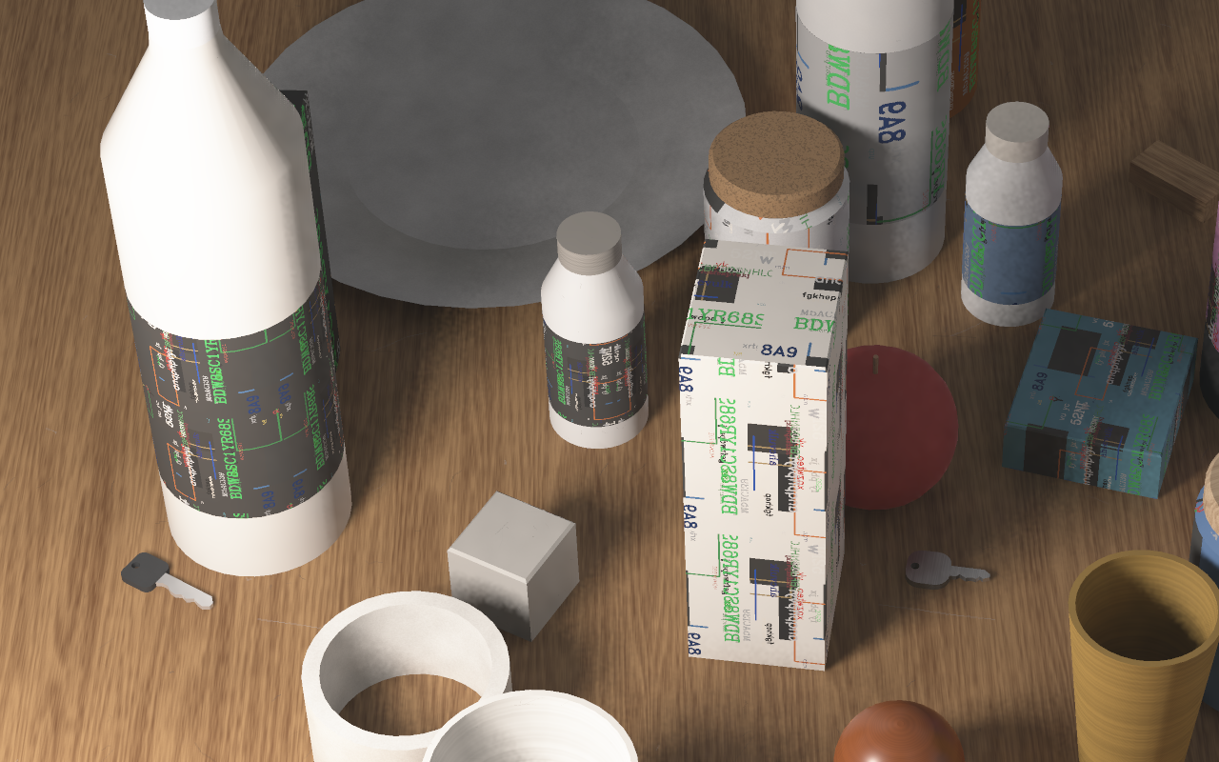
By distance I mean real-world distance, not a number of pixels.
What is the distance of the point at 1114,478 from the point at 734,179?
0.229 meters

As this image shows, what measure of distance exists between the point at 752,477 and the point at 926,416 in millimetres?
140

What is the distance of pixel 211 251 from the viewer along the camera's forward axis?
1.507m

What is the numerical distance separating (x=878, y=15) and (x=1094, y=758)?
0.368m

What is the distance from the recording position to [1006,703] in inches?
62.22

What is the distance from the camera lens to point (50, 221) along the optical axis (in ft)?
6.020

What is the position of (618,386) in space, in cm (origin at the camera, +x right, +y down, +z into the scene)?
(0.4, 0.2, 167.6)

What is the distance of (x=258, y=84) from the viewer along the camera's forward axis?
58.95 inches

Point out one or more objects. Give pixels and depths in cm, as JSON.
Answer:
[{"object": "box", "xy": [1100, 403], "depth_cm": 167.0}, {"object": "cup", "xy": [1144, 627], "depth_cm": 153.3}]

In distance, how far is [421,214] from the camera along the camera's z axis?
5.976 feet

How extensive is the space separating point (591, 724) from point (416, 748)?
0.080 metres

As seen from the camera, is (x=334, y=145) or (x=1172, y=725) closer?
(x=1172, y=725)

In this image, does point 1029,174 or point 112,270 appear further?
point 112,270

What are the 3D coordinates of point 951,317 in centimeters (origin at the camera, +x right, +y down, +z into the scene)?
(17.1, -3.2, 175.8)

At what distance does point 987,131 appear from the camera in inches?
66.49

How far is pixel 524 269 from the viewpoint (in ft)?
5.837

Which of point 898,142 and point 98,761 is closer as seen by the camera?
point 98,761

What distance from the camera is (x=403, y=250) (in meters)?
1.796
